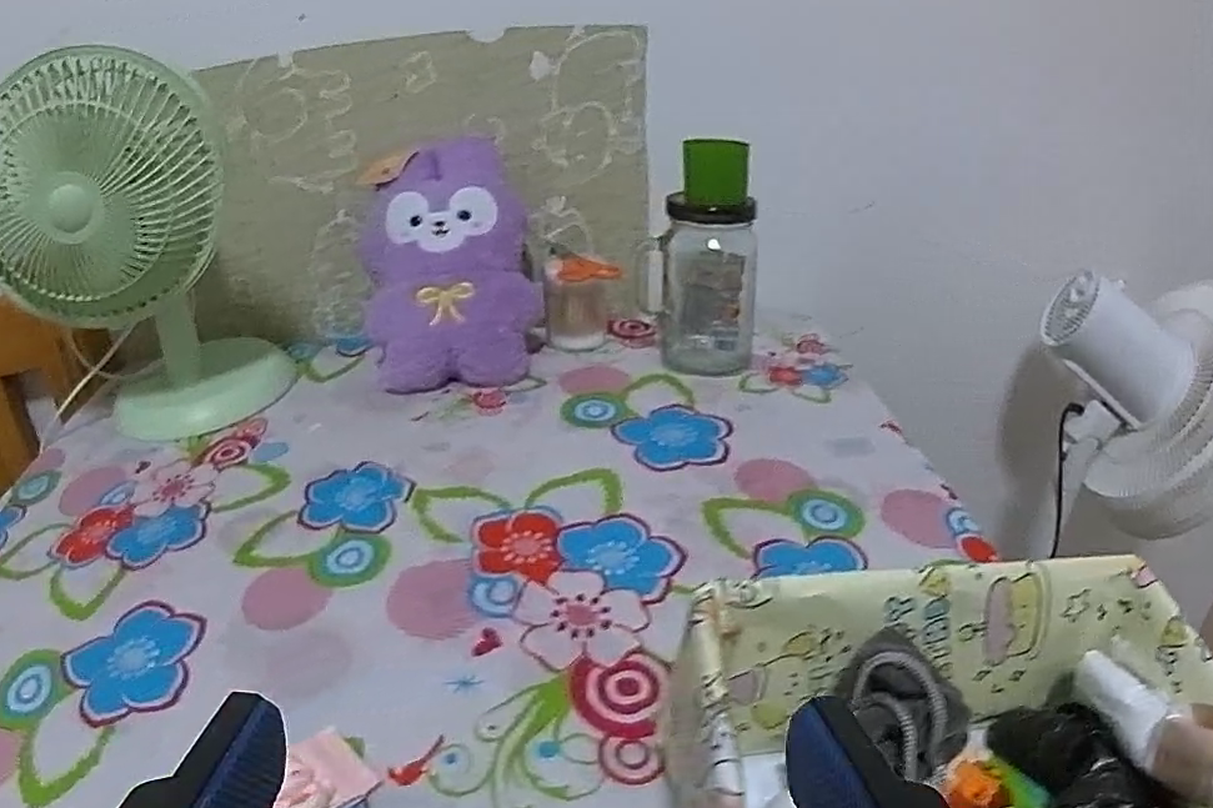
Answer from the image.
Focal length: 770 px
Reading the photo as a north-up map, which of the green lid or the white fan at (1181, 421) would you reach first when walking in from its northern edge?
[A] the green lid [B] the white fan
A

Which is horizontally closer to the left edge of the image, the green lid or the green desk fan at (91, 174)?
[A] the green lid [B] the green desk fan
B

If a marble started at the white fan at (1181, 421) and rolled straight toward the right edge of the photo, would it cross the photo's centre line?
[A] yes [B] no
B

Suppose the image were accidentally flipped horizontally. Would the green lid then show up to the left or right of the purple plush toy?
[A] right [B] left
B

If a finger tracing straight across the picture must touch the green desk fan at (91, 174) before the white fan at (1181, 421), does it start from the left or right?
[A] left [B] right
A

In a coordinate system for this image where y increases upward, would the purple plush toy get a lower y value than the green desk fan at (91, 174)?
[A] yes [B] no
A

